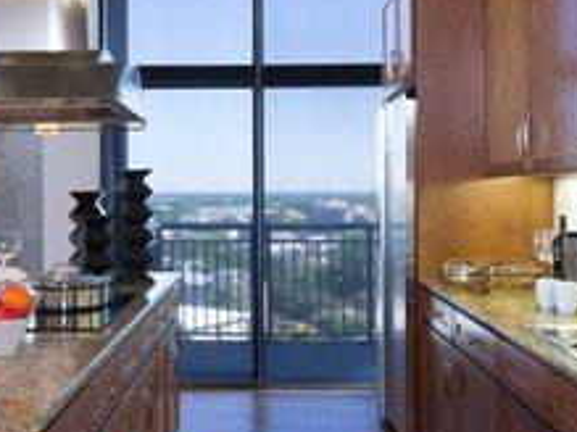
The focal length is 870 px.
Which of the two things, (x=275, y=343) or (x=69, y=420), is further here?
(x=275, y=343)

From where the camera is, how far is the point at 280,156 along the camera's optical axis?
5882 millimetres

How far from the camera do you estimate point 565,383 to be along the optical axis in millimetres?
2242

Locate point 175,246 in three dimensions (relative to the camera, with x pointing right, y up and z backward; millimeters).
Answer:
(-796, -208, -6078)

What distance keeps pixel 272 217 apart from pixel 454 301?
256cm

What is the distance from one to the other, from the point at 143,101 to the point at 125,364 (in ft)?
3.75

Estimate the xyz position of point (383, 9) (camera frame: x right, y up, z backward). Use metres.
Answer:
(0.58, 1.29, -5.40)

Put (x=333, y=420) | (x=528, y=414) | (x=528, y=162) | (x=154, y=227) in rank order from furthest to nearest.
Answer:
(x=154, y=227), (x=333, y=420), (x=528, y=162), (x=528, y=414)

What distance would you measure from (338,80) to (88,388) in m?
3.92

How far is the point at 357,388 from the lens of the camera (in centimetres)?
579

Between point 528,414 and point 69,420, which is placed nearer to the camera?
point 69,420

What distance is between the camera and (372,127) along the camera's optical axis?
19.2ft

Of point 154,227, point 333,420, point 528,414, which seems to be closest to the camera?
point 528,414

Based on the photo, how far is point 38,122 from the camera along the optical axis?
11.3 feet

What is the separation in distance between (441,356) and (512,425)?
43.7 inches

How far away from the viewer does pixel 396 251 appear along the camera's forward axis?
4623 millimetres

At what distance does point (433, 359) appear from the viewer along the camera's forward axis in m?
4.03

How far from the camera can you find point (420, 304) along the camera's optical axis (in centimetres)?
430

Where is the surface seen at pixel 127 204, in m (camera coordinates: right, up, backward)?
(-0.76, 0.06, -4.08)

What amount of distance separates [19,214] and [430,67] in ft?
9.61

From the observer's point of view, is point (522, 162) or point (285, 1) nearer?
point (522, 162)

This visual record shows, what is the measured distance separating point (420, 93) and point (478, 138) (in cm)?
35

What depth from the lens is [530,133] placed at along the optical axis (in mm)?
3541
